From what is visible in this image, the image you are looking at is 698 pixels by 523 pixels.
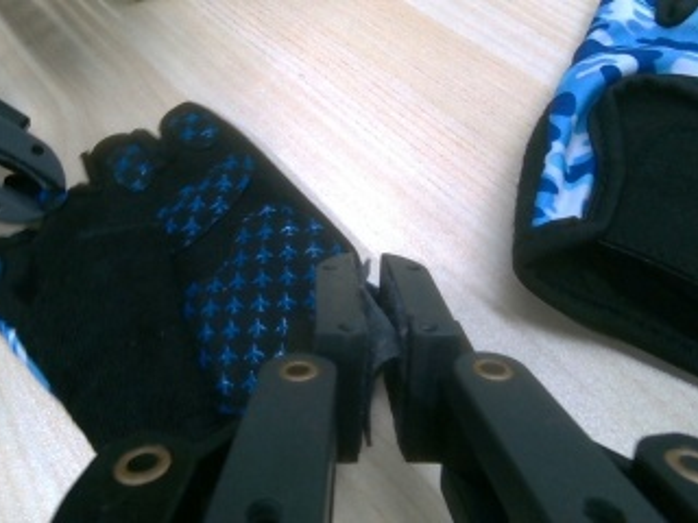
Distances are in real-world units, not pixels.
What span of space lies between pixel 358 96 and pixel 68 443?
0.426ft

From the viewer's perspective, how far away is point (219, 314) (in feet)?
0.332

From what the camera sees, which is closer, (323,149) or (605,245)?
(605,245)

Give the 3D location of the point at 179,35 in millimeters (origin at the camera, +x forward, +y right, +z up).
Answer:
(176, -65, 86)

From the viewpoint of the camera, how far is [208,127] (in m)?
0.146

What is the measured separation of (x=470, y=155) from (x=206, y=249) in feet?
0.260

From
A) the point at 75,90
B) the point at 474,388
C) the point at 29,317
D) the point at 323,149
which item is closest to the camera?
the point at 474,388

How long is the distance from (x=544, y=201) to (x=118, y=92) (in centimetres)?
14.8

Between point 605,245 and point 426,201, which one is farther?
point 426,201

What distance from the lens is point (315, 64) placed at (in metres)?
0.162

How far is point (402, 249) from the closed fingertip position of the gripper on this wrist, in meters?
0.023

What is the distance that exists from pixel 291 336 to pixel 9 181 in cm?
10.8

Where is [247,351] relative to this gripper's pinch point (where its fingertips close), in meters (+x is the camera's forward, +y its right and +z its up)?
(-0.016, -0.023, -0.012)

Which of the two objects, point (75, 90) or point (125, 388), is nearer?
point (125, 388)

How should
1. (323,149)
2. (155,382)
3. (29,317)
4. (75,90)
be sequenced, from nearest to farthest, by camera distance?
1. (155,382)
2. (29,317)
3. (323,149)
4. (75,90)

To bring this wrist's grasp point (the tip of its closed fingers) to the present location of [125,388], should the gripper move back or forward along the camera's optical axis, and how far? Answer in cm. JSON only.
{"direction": "back", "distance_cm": 1.9}

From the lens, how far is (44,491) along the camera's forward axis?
11.1 centimetres

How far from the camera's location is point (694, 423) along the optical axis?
4.13 inches

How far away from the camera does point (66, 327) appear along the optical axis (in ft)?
0.337

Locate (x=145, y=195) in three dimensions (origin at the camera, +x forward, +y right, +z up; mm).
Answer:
(139, -61, 20)

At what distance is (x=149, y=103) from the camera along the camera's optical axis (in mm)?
163

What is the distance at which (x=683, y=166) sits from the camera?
0.380ft

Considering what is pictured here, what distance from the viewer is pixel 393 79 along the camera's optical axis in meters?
0.155

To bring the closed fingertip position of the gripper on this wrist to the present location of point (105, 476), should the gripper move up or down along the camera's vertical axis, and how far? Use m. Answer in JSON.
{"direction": "down", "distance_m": 0.017}

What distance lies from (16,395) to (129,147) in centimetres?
8.0

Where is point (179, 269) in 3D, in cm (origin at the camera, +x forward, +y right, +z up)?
(11.5, -4.2, -0.2)

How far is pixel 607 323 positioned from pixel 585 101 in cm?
5.5
